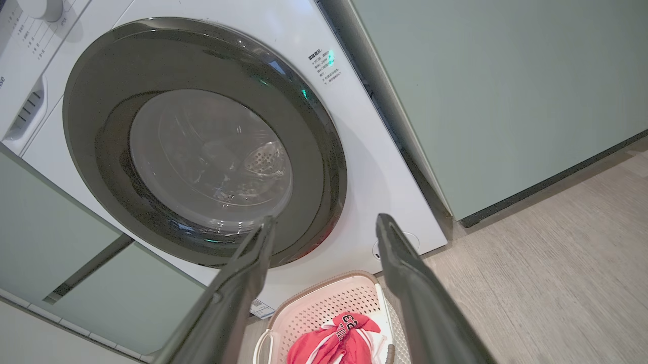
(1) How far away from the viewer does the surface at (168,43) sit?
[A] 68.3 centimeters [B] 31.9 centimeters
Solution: [B]
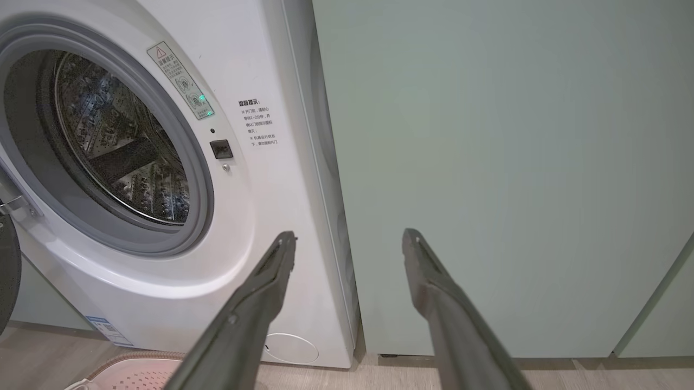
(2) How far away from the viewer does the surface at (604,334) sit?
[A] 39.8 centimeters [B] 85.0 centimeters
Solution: [A]
